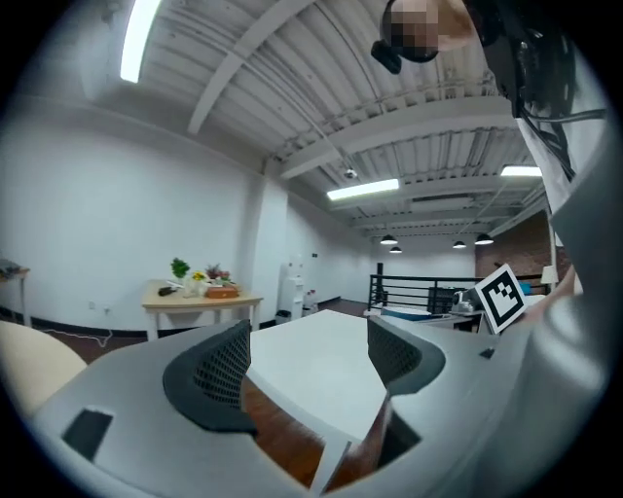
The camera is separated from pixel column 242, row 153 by 212 cm.
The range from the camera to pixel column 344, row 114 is 152 cm.
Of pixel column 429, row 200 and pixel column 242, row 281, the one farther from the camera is pixel column 429, row 200.
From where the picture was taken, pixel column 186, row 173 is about 153 cm away.
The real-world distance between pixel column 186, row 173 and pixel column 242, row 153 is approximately 100 cm.
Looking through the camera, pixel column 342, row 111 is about 149 cm away.
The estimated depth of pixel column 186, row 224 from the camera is 160 cm.
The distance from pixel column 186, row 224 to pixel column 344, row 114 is 253 cm.
